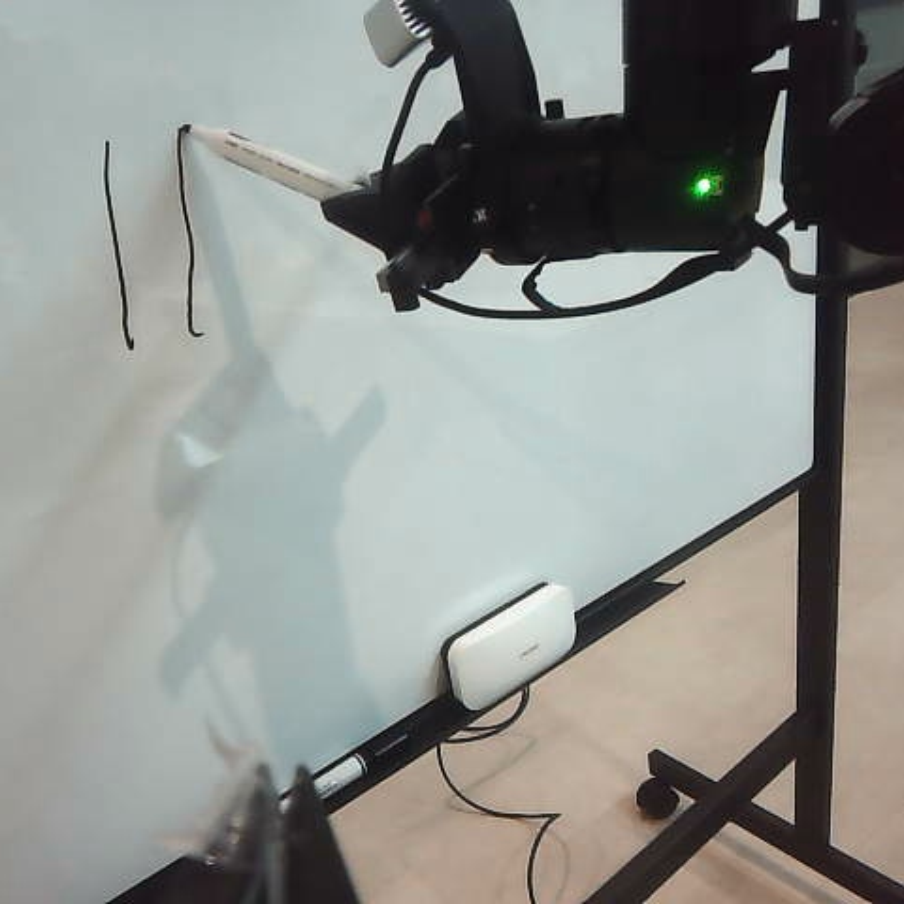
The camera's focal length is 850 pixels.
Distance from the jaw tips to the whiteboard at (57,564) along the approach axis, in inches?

13.0

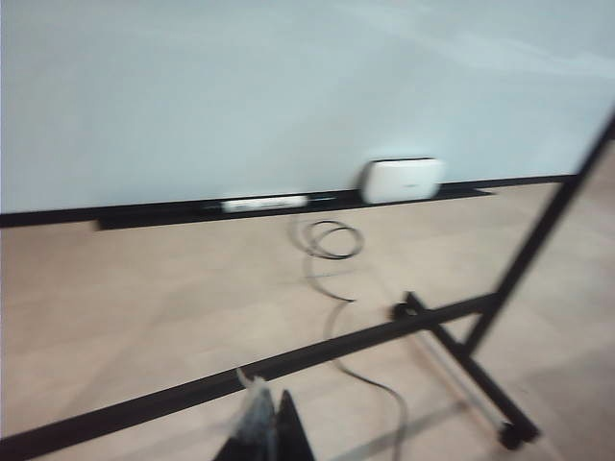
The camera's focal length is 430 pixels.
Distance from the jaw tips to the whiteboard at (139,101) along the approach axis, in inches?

14.2

